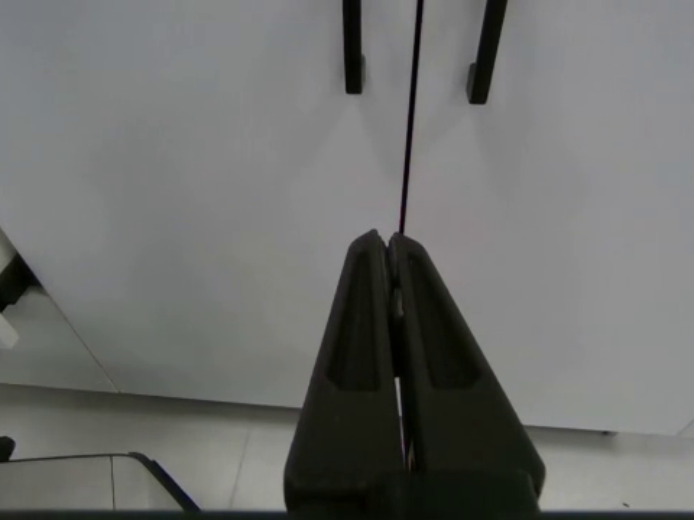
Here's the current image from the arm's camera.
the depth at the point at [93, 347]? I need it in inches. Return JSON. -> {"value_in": 23.0}
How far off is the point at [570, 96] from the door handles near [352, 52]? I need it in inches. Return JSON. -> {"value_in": 5.5}
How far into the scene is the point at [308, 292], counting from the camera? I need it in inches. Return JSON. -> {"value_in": 18.0}
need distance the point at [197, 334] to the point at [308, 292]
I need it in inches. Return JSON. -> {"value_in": 6.4}
